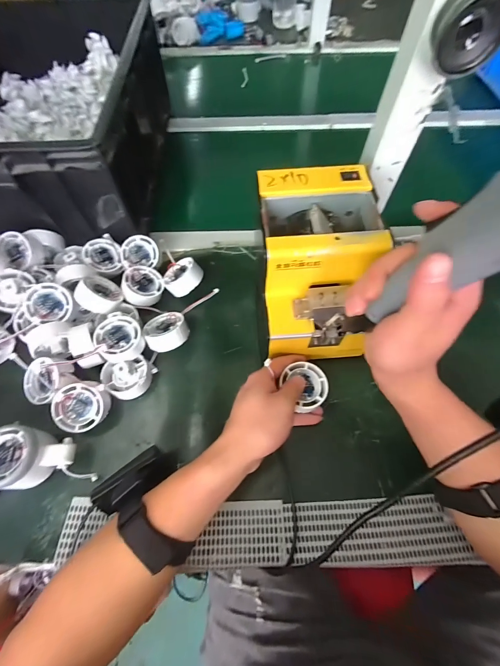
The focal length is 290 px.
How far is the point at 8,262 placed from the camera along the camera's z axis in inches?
15.36

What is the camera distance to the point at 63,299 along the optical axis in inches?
14.49

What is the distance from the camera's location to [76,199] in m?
0.39

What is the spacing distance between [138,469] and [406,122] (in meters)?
0.45

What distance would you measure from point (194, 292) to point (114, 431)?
0.689 ft

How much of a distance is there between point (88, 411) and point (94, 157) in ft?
0.95

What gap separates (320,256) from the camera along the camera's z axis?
0.28 meters

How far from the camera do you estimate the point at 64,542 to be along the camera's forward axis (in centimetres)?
30.0

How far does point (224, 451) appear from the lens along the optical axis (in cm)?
25.6

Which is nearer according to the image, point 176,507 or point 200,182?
point 176,507

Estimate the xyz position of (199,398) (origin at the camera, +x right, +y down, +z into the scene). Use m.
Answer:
(-0.064, 0.082, 0.371)

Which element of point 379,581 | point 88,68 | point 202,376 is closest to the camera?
point 202,376

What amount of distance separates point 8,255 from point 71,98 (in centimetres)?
37.6

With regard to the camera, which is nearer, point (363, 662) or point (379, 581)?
point (363, 662)

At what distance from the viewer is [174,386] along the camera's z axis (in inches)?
14.64

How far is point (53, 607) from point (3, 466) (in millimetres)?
135

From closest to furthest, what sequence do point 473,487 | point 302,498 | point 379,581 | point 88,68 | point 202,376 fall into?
1. point 473,487
2. point 302,498
3. point 202,376
4. point 379,581
5. point 88,68

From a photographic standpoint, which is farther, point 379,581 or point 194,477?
point 379,581

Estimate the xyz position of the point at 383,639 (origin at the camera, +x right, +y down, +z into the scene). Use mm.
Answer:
(156, 357, 343)

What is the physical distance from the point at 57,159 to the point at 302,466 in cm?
44.3

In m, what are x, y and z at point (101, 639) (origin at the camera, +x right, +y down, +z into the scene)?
(-0.115, 0.239, 0.230)

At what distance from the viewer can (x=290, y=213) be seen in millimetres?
333

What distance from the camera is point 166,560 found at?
0.24m
